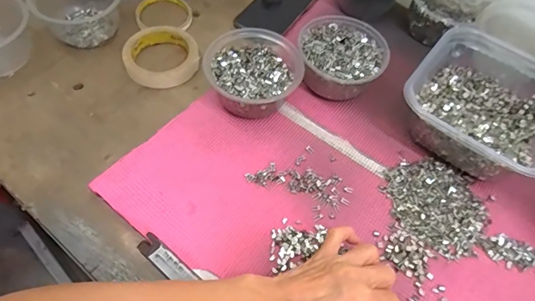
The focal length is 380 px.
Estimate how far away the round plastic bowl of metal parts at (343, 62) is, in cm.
50.6
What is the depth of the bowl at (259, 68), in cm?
47.5
